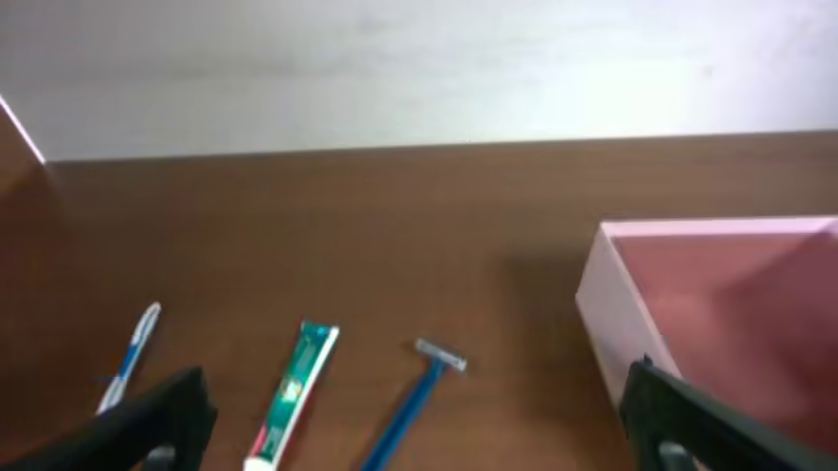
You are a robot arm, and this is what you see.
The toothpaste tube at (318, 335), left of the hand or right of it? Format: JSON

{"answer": "left"}

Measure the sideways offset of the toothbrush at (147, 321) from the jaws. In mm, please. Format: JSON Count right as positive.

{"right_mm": -244}

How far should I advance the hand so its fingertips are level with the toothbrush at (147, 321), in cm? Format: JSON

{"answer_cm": 23.6}

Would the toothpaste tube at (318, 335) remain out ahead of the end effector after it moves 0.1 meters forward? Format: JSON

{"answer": true}

